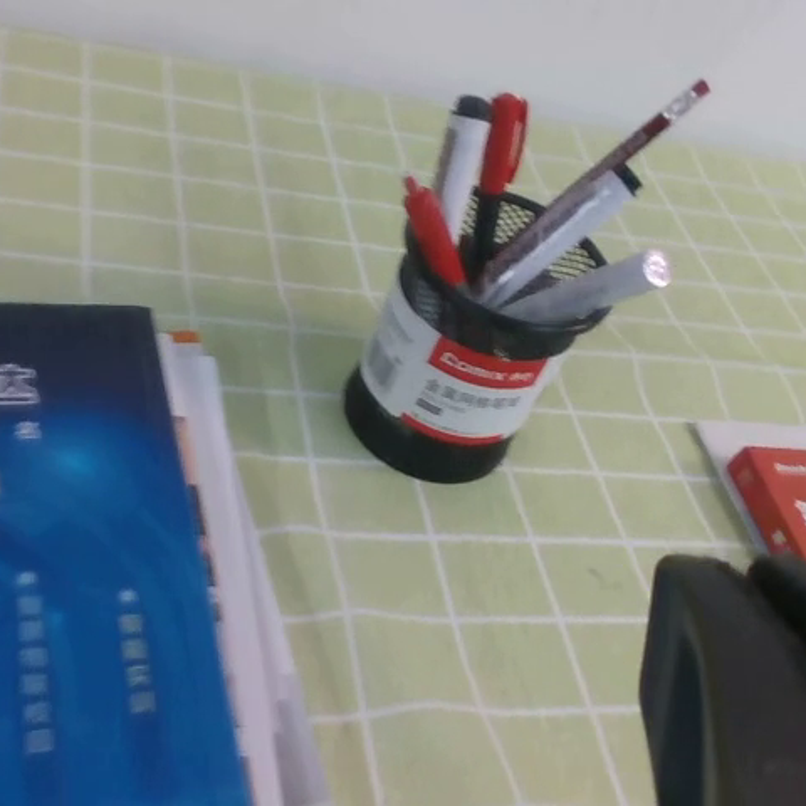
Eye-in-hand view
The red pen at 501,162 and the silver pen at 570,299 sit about 66 millimetres from each other.
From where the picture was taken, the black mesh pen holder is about 412 millimetres away.
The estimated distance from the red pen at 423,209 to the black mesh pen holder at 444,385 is 72 millimetres.
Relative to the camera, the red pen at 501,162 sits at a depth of 417 millimetres.
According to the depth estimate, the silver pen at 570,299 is 398 millimetres from the camera.
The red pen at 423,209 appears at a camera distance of 388 millimetres.
